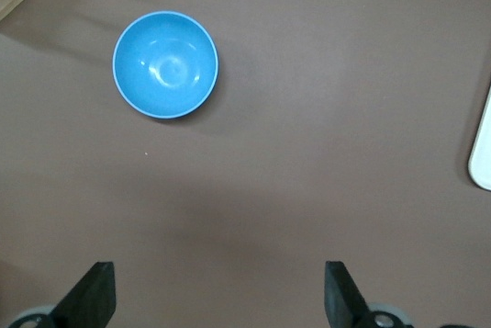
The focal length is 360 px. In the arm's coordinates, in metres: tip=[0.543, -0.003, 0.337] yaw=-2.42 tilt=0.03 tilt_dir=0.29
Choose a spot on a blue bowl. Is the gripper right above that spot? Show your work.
Blue bowl: at (165, 57)
Spot straight below the gripper: (244, 160)
Error right in the picture ≈ -0.104 m
Error up in the picture ≈ 0.146 m
Picture right, in the arm's axes = (cos(yaw), sin(yaw)) = (cos(-2.42), sin(-2.42)) = (-0.751, -0.661)
Picture up, in the arm's axes = (-sin(yaw), cos(yaw)) = (0.661, -0.751)
Move = error right × picture right + error up × picture up = -0.104 × (-0.751, -0.661) + 0.146 × (0.661, -0.751) = (0.175, -0.041) m
Goal = tip + move = (0.543, -0.003) + (0.175, -0.041) = (0.718, -0.044) m
Distance to move = √(0.175² + (-0.041)²) = 0.180 m
Lined up (within 0.02 m)? 0.180 ≥ 0.02, so no
